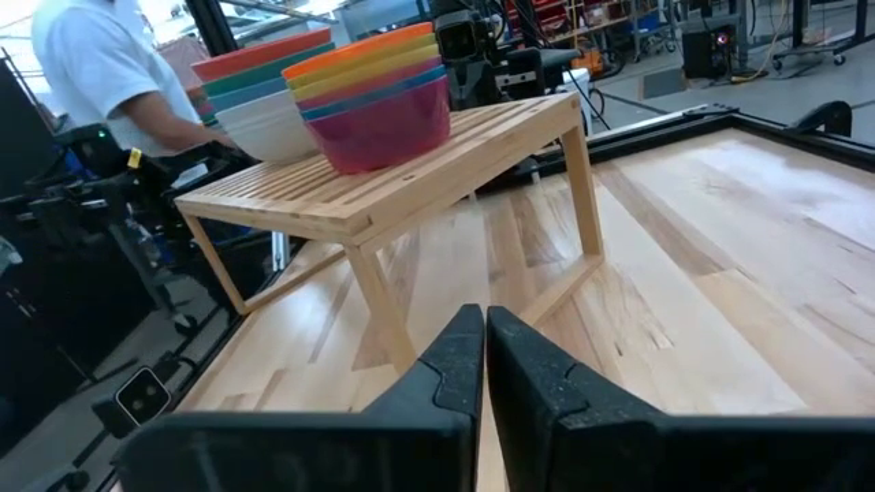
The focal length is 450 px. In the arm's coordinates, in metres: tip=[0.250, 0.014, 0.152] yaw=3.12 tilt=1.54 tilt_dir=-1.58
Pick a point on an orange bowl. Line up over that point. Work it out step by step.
Orange bowl: pixel (353, 49)
Spot straight below the gripper: below the picture
Error right in the picture ≈ -0.057 m
Error up in the picture ≈ 0.280 m
Picture right, in the arm's axes = (cos(yaw), sin(yaw)) = (cos(3.12), sin(3.12)) = (-1.000, 0.022)
Picture up, in the arm's axes = (-sin(yaw), cos(yaw)) = (-0.022, -1.000)
Move = error right * picture right + error up * picture up = -0.057 * (-1.000, 0.022) + 0.280 * (-0.022, -1.000) = (0.051, -0.281) m
New position = tip + move = (0.250, 0.014) + (0.051, -0.281) = (0.301, -0.267) m
Length of the move = sqrt(0.051^2 + (-0.281)^2) = 0.286 m
Lined up to begin with (within 0.02 m)? 0.286 >= 0.02, so no
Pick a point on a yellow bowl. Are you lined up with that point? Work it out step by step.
Yellow bowl: pixel (384, 66)
Spot straight below the gripper: below the picture
Error right in the picture ≈ -0.037 m
Error up in the picture ≈ 0.278 m
Picture right, in the arm's axes = (cos(yaw), sin(yaw)) = (cos(3.12), sin(3.12)) = (-1.000, 0.022)
Picture up, in the arm's axes = (-sin(yaw), cos(yaw)) = (-0.022, -1.000)
Move = error right * picture right + error up * picture up = -0.037 * (-1.000, 0.022) + 0.278 * (-0.022, -1.000) = (0.031, -0.279) m
New position = tip + move = (0.250, 0.014) + (0.031, -0.279) = (0.281, -0.265) m
Length of the move = sqrt(0.031^2 + (-0.279)^2) = 0.281 m
Lined up (within 0.02 m)? 0.281 >= 0.02, so no
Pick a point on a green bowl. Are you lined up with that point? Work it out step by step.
Green bowl: pixel (268, 70)
Spot straight below the gripper: below the picture
Error right in the picture ≈ -0.160 m
Error up in the picture ≈ 0.376 m
Picture right, in the arm's axes = (cos(yaw), sin(yaw)) = (cos(3.12), sin(3.12)) = (-1.000, 0.022)
Picture up, in the arm's axes = (-sin(yaw), cos(yaw)) = (-0.022, -1.000)
Move = error right * picture right + error up * picture up = -0.160 * (-1.000, 0.022) + 0.376 * (-0.022, -1.000) = (0.152, -0.380) m
New position = tip + move = (0.250, 0.014) + (0.152, -0.380) = (0.402, -0.366) m
Length of the move = sqrt(0.152^2 + (-0.380)^2) = 0.409 m
Lined up (within 0.02 m)? 0.409 >= 0.02, so no
